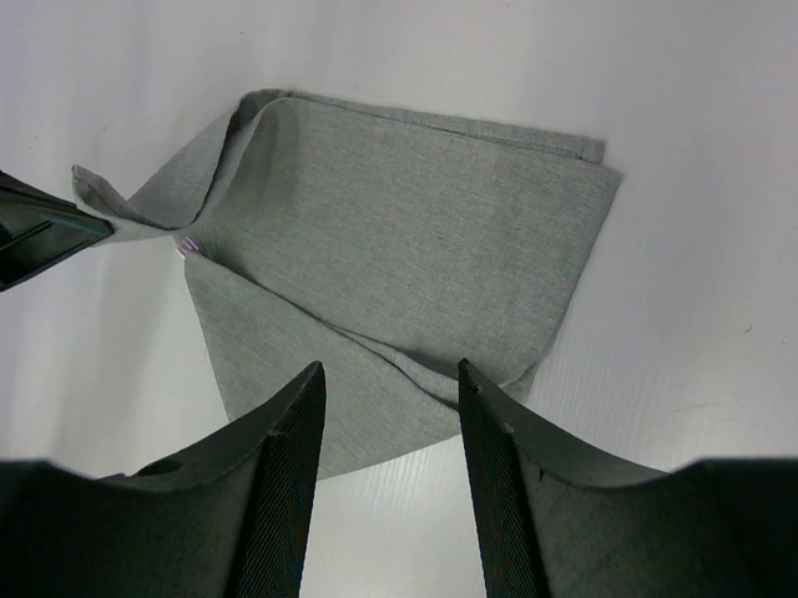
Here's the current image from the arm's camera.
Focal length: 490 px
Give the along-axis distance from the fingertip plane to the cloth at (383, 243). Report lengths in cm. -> 18.8cm
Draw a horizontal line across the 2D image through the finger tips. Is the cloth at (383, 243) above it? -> yes
